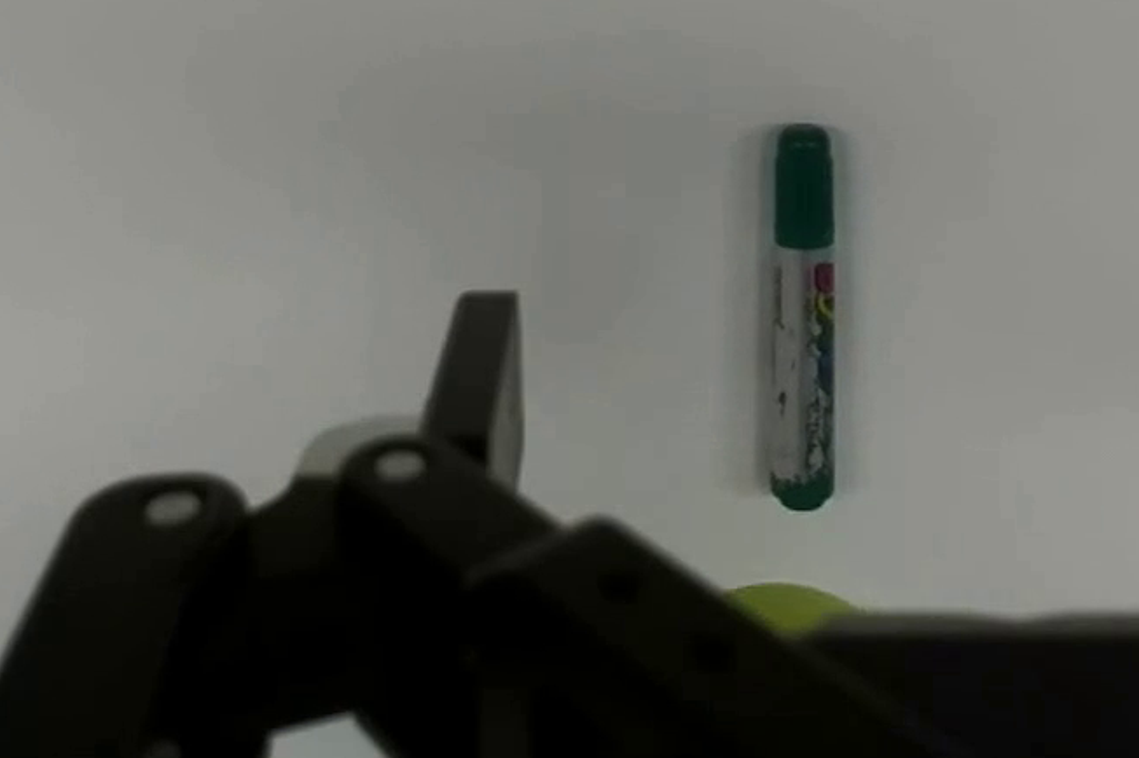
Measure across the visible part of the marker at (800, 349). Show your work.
Actual size ≈ 11.9 cm
Endpoints: (800, 124), (800, 509)
Size in pixels = 509 - 124 = 385 px
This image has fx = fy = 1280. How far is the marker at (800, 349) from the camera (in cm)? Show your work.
Depth = focal length × actual size / size in pixels = 1280 × 11.9 / 385 = 39.6 cm
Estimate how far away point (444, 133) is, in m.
0.367
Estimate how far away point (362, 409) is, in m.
0.395
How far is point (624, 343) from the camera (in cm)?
39.0
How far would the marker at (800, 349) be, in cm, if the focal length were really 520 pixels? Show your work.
Depth = focal length × actual size / size in pixels = 520 × 11.9 / 385 = 16.1 cm
